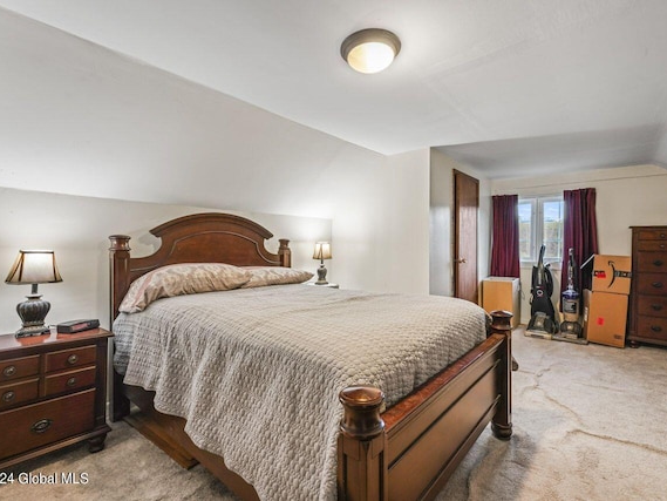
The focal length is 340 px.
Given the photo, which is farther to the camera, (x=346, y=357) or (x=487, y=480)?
(x=487, y=480)

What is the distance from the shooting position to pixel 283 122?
2.91m

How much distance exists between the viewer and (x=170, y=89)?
2.23 metres

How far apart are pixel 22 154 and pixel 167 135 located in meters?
0.82

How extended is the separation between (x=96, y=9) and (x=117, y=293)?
1731 mm

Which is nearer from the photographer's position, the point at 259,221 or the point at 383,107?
the point at 383,107

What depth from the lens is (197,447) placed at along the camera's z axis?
5.32 ft

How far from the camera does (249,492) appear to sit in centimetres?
134

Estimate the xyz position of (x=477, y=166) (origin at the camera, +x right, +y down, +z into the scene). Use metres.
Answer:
(1.83, -1.07, 4.17)

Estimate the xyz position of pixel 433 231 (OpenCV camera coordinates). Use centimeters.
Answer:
(106, -20, 349)

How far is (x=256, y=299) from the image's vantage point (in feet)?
7.29

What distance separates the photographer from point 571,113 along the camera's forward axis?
2.47 m

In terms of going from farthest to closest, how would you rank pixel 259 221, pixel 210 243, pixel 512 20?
1. pixel 259 221
2. pixel 210 243
3. pixel 512 20

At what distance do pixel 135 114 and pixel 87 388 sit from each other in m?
1.72

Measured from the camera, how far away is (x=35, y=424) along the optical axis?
185 cm

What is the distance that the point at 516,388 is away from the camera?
2688mm

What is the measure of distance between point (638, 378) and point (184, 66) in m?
4.19

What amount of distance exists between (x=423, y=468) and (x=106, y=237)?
258 centimetres

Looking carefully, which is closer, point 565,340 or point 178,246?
point 178,246

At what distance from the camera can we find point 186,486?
1.69 metres

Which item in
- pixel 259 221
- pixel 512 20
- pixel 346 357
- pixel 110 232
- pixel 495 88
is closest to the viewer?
pixel 346 357

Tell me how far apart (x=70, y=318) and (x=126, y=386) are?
0.61 m

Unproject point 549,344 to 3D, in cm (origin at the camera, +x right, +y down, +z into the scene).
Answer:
(255, 111, 386)
